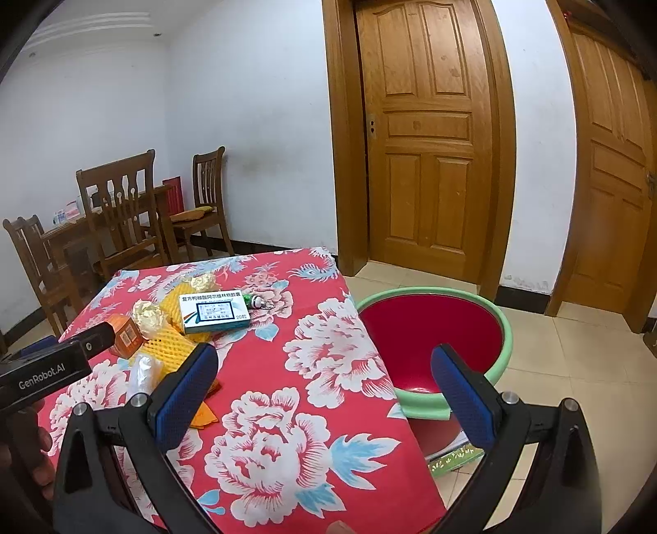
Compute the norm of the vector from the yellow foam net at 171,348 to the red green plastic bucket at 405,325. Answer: 39 centimetres
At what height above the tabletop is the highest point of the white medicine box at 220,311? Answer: 5 centimetres
